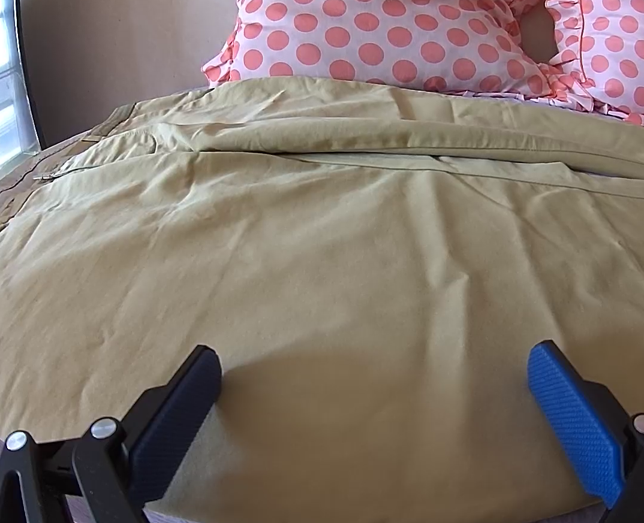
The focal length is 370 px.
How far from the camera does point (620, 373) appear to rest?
9.5cm

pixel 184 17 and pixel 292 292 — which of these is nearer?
pixel 292 292

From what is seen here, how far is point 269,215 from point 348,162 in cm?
7.6

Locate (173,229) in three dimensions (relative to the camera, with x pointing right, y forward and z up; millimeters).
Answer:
(-81, 188, 17)

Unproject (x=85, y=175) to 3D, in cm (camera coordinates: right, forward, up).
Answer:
(-19.9, 25.5, 6.7)

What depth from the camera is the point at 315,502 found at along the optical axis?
0.275ft

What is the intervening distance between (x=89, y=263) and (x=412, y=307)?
0.532 feet

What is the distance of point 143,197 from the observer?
219mm

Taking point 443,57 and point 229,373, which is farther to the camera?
point 443,57

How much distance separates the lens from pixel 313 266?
0.533ft

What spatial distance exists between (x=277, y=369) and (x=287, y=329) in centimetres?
1.8

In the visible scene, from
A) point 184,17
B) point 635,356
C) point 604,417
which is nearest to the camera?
point 604,417

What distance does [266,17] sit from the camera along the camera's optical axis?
391mm

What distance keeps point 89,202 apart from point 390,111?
0.271m

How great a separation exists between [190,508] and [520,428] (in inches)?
3.92

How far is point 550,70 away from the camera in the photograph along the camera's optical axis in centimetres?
40.9

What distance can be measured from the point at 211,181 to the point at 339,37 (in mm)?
274

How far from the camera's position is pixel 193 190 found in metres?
0.221

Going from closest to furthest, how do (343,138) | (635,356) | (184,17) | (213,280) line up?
(635,356) → (213,280) → (343,138) → (184,17)

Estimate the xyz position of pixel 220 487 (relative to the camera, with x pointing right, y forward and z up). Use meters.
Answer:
(-0.031, 0.088, -0.064)

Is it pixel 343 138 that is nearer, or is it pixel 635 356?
pixel 635 356

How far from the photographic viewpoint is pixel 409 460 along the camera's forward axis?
9.0cm

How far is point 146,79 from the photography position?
642mm
